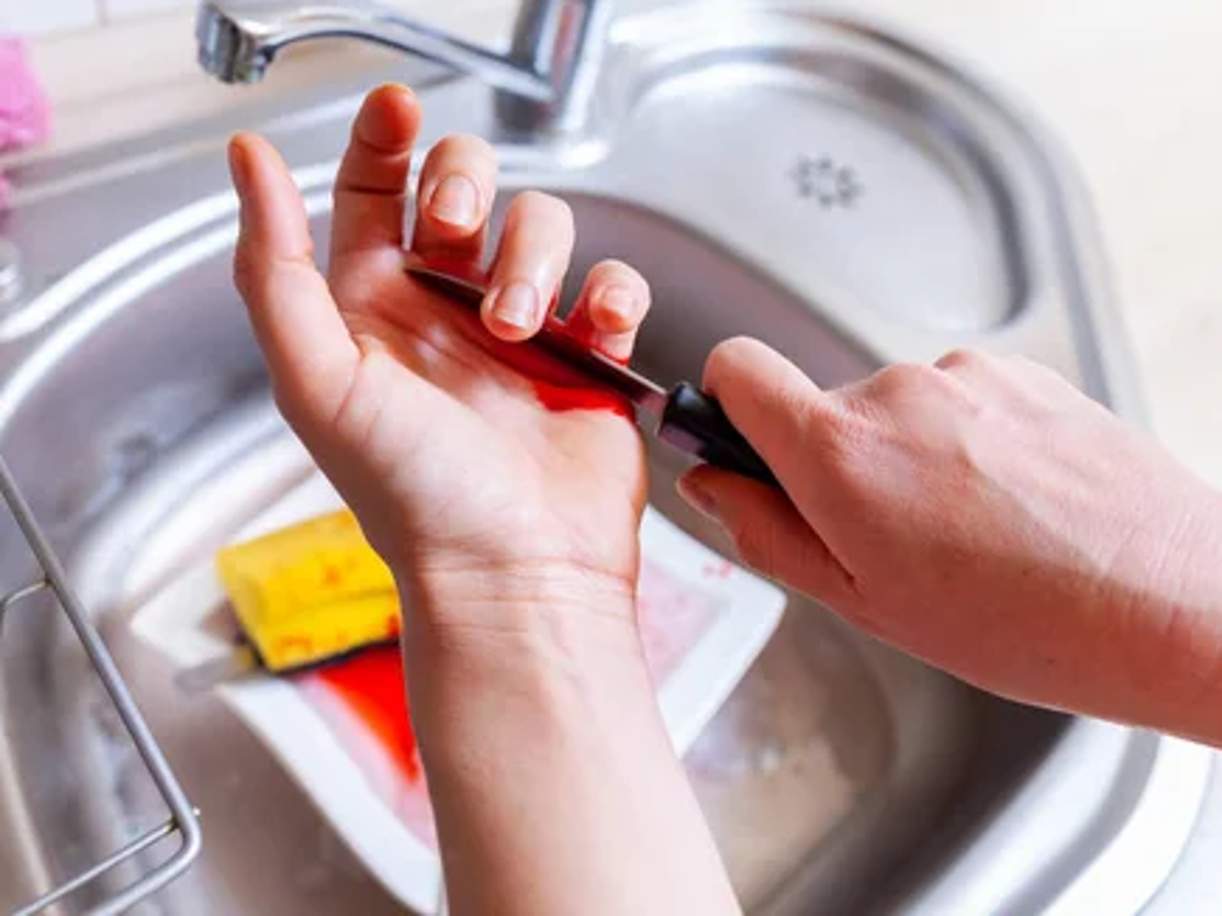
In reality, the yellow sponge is 0.063 m wide.
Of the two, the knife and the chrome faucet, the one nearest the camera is the knife.
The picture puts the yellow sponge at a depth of 0.625 m.
